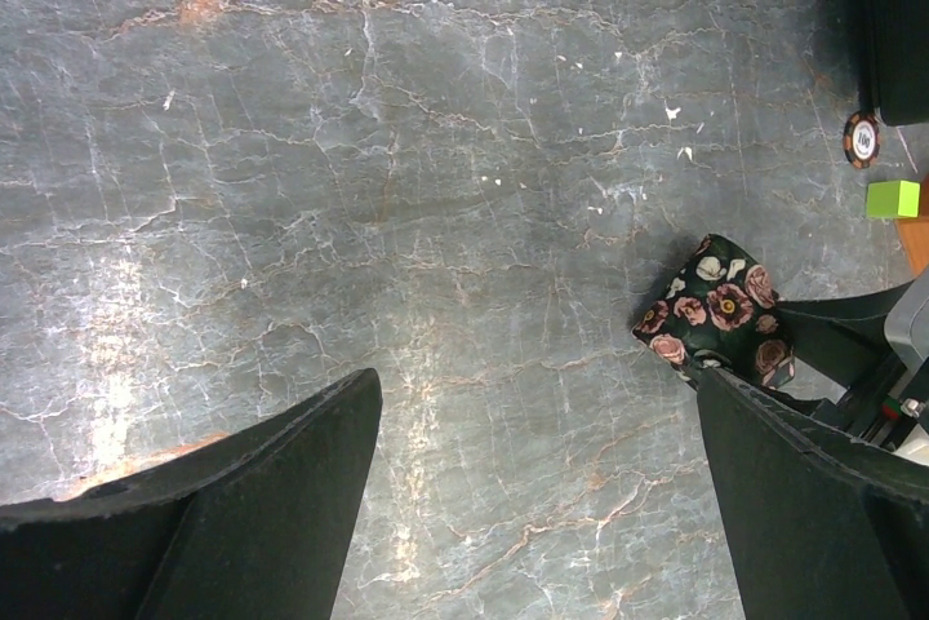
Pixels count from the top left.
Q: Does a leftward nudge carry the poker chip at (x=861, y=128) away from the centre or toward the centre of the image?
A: Toward the centre
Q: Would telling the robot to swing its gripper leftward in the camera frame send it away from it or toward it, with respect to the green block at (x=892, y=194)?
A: Away from it
